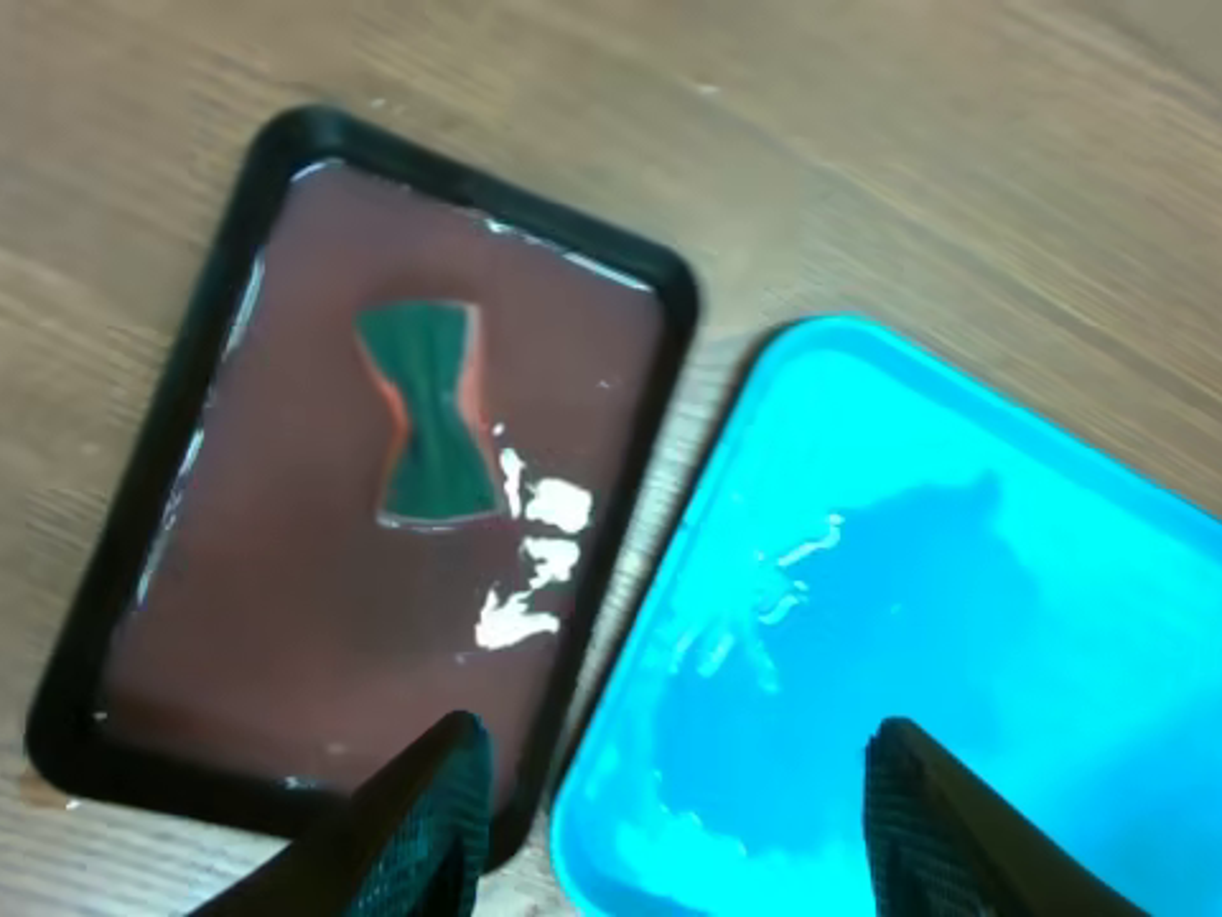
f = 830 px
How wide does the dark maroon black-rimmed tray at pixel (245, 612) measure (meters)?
0.20 m.
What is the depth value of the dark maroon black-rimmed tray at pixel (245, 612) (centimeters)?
34 cm.
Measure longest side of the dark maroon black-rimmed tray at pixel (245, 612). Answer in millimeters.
292 mm.
